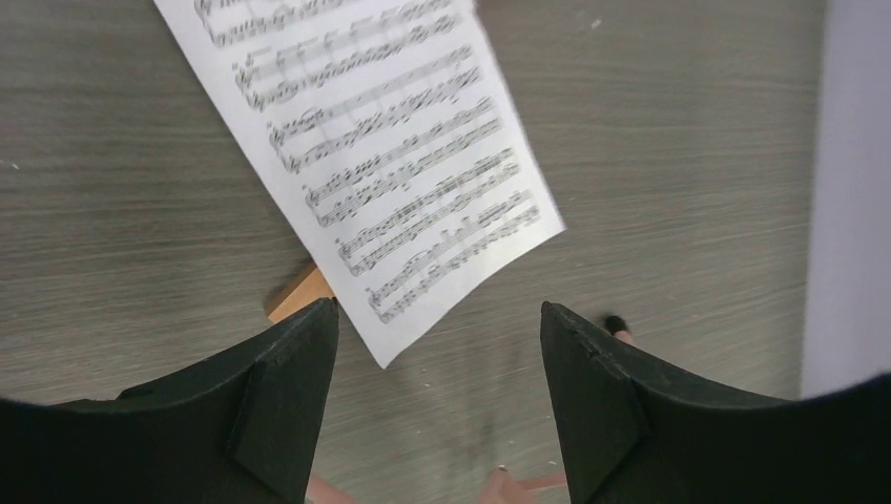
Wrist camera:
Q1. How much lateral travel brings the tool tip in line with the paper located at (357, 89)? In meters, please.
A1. Looks like 0.061 meters to the left.

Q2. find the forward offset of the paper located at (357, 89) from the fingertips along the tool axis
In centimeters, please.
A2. 21.8 centimeters forward.

